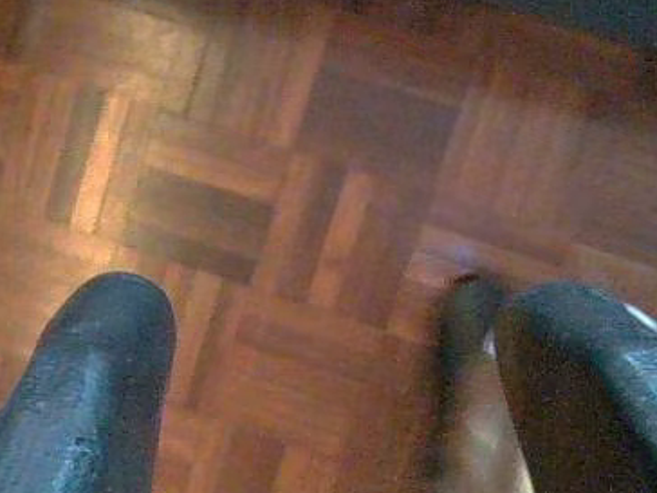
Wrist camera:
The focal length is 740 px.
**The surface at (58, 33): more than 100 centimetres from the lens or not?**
No

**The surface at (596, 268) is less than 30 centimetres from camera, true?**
No

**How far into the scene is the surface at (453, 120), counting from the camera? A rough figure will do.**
Approx. 65 centimetres

